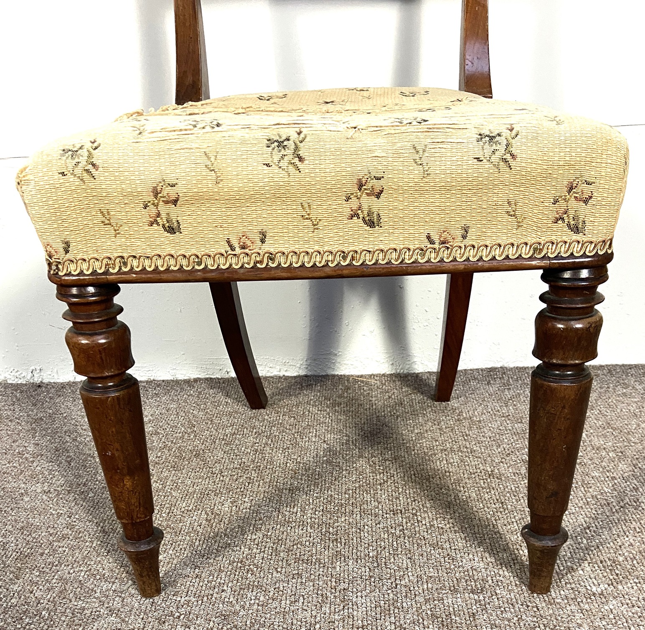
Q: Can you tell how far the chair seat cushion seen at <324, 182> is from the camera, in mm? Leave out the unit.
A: 849
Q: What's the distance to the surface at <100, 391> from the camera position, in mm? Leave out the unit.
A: 920
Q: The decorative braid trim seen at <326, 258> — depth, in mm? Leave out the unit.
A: 878
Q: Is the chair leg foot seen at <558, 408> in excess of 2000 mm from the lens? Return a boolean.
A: False
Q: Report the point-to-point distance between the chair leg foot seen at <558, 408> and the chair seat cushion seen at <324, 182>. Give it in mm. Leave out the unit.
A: 288
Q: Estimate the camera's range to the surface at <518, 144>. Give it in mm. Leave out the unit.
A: 842
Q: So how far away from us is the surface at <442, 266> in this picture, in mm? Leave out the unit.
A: 883
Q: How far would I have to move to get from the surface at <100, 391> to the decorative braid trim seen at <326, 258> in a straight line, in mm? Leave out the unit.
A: 235
